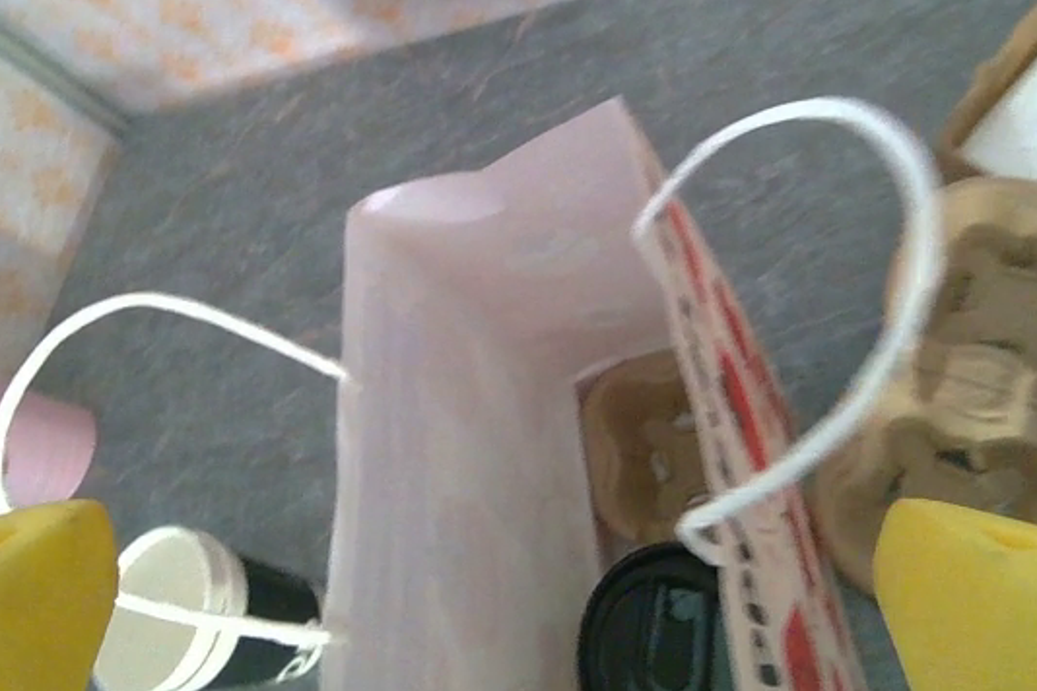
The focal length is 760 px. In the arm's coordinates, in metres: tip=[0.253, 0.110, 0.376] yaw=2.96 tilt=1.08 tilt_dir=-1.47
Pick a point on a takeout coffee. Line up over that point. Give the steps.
Takeout coffee: at (667, 637)
Spot straight below the gripper: (838, 672)
Offset right in the picture ~ -0.047 m
Offset up in the picture ~ 0.008 m
Picture right, in the arm's axes = (cos(yaw), sin(yaw)) = (cos(2.96), sin(2.96)) = (-0.984, 0.181)
Picture up, in the arm's axes = (-sin(yaw), cos(yaw)) = (-0.181, -0.984)
Move = offset right * picture right + offset up * picture up = -0.047 * (-0.984, 0.181) + 0.008 * (-0.181, -0.984) = (0.045, -0.016) m
New position = tip + move = (0.253, 0.110) + (0.045, -0.016) = (0.298, 0.094) m
Distance to move = sqrt(0.045**2 + (-0.016)**2) = 0.048 m
Lined up to begin with (within 0.02 m)? 0.048 >= 0.02, so no
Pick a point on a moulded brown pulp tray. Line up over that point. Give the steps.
Moulded brown pulp tray: at (649, 453)
Spot straight below the gripper: (838, 672)
Offset right in the picture ~ -0.078 m
Offset up in the picture ~ 0.116 m
Picture right, in the arm's axes = (cos(yaw), sin(yaw)) = (cos(2.96), sin(2.96)) = (-0.984, 0.181)
Picture up, in the arm's axes = (-sin(yaw), cos(yaw)) = (-0.181, -0.984)
Move = offset right * picture right + offset up * picture up = -0.078 * (-0.984, 0.181) + 0.116 * (-0.181, -0.984) = (0.056, -0.128) m
New position = tip + move = (0.253, 0.110) + (0.056, -0.128) = (0.309, -0.018) m
Distance to move = sqrt(0.056**2 + (-0.128)**2) = 0.140 m
Lined up to begin with (within 0.02 m)? 0.140 >= 0.02, so no
